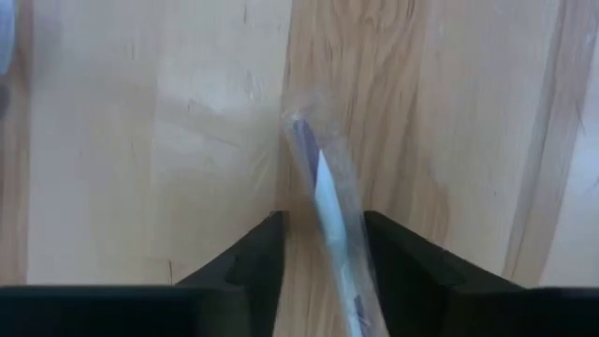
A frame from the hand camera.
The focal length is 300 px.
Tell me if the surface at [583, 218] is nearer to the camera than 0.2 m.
Yes

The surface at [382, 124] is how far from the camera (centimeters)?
Depth: 10.3 cm.

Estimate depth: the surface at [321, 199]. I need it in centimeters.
The camera is 10.7 cm from the surface at [321, 199].

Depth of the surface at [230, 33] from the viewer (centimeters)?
9.9 cm, roughly.

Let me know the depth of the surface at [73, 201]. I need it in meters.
It's about 0.106 m away.

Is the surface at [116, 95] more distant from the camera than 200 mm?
No

